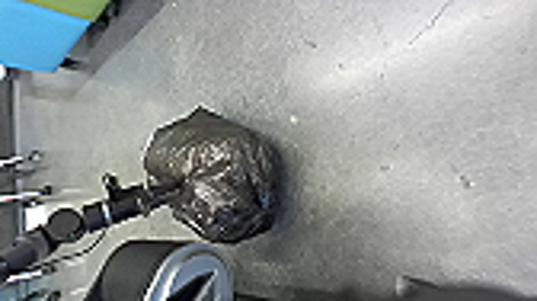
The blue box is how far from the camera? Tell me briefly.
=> It's roughly 1.255 m from the lens.
